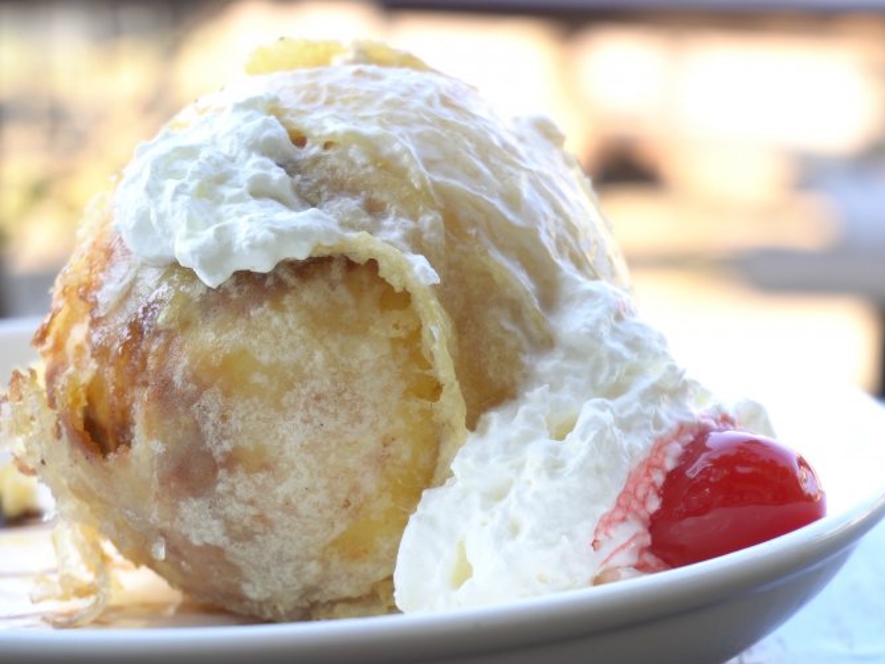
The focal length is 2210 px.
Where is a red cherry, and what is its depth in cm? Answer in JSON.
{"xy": [731, 497], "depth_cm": 28.8}
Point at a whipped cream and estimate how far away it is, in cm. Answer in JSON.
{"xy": [554, 464], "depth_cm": 28.7}
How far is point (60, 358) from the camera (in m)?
0.310
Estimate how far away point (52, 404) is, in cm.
30.8
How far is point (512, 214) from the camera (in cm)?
31.2
